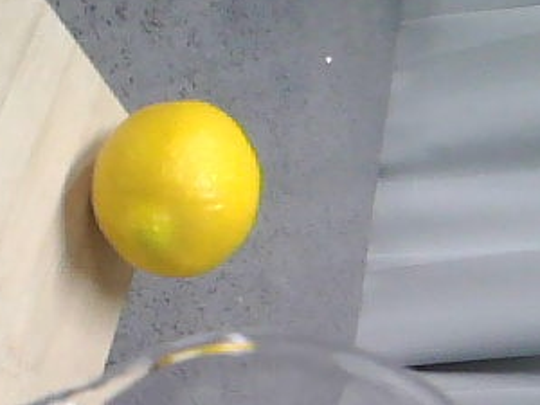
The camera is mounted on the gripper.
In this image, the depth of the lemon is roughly 318 millimeters.
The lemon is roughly 65 millimeters across.
